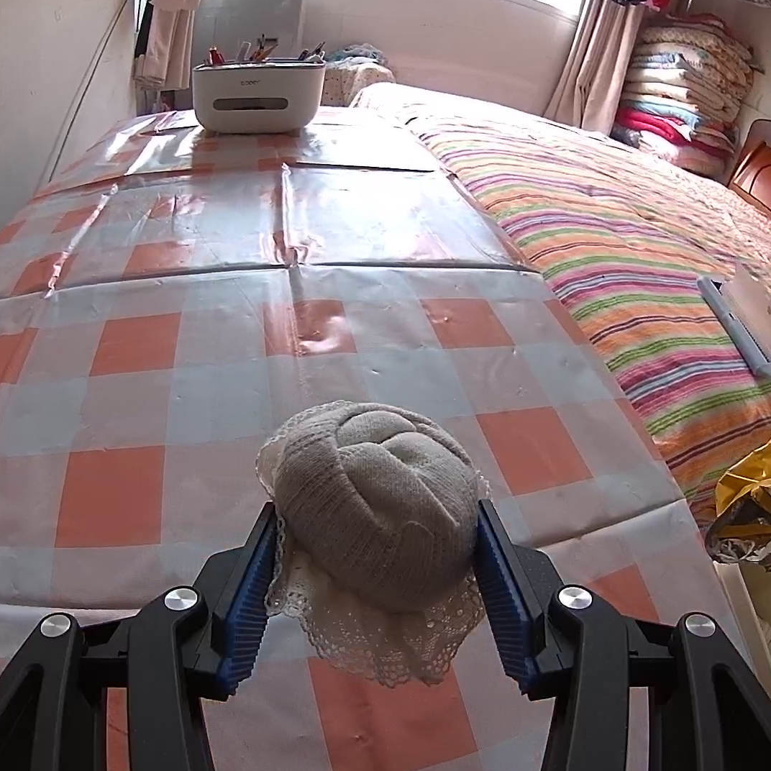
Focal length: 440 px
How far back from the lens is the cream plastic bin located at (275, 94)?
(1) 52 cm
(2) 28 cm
1

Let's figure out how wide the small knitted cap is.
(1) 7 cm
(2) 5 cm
2

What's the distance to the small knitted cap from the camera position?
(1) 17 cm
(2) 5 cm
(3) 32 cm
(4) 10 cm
4

